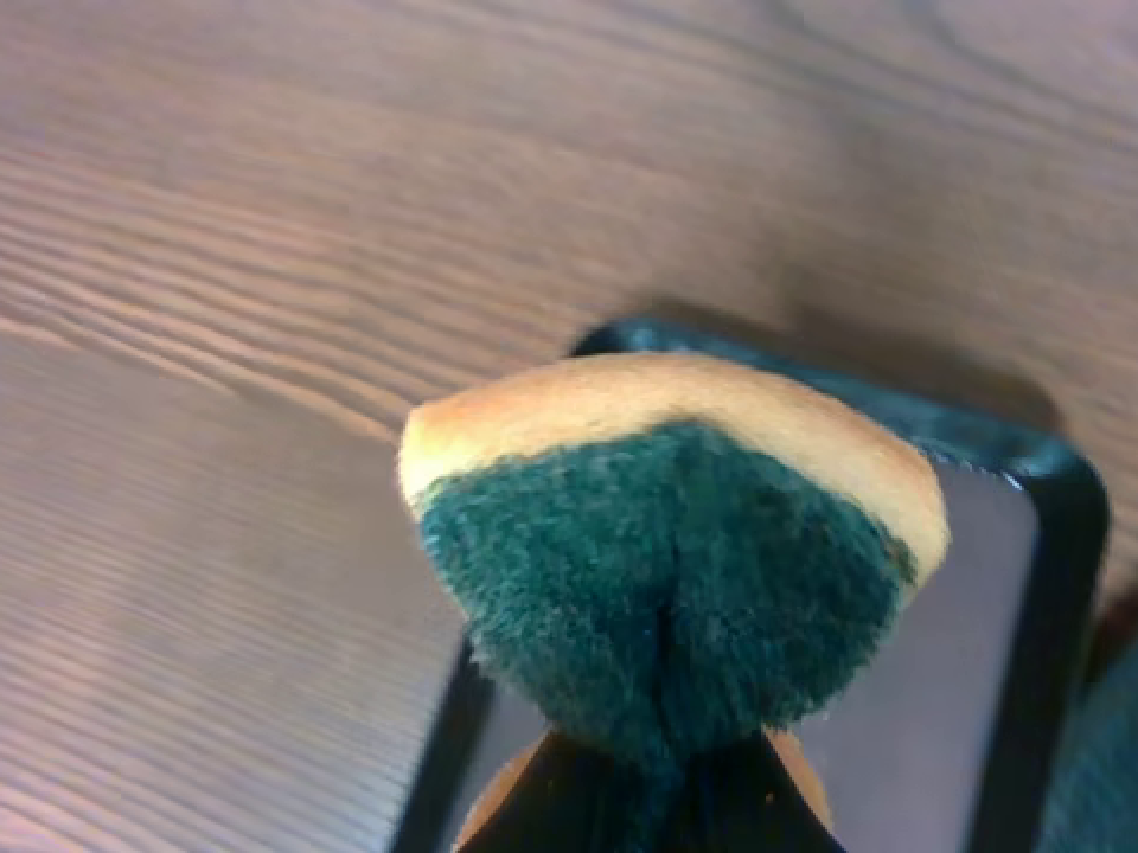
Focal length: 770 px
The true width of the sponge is 4.4 centimetres.
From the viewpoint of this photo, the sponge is 7.5 centimetres away.
